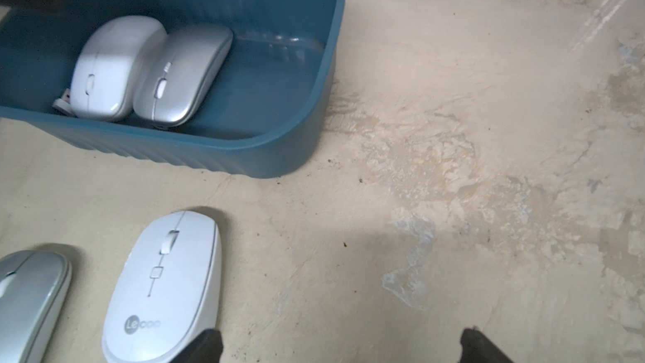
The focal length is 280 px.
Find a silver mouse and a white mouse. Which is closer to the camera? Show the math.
Silver mouse: pixel (180, 74), depth ~ 23.4 cm
White mouse: pixel (164, 301), depth ~ 16.2 cm
Comparison: 16.2 < 23.4
Closer: white mouse
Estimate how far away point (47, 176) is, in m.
0.231
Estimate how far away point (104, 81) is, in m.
0.234
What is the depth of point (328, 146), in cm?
22.8
